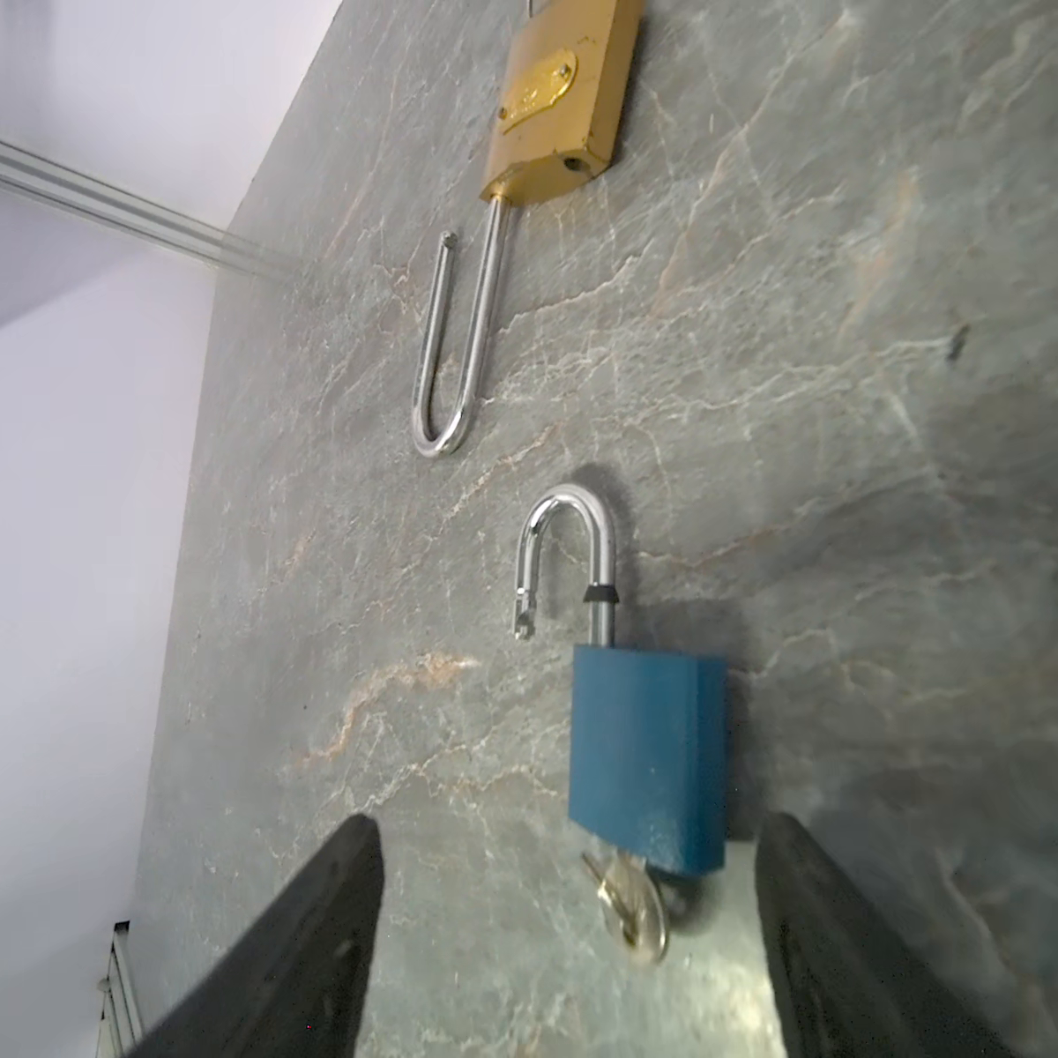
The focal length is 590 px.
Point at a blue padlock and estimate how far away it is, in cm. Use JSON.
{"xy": [649, 721], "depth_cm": 11.2}
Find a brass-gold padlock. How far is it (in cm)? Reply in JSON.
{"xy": [572, 49], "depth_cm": 15.8}
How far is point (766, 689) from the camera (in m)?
0.110
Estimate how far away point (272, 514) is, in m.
0.375
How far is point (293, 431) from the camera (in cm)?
36.6
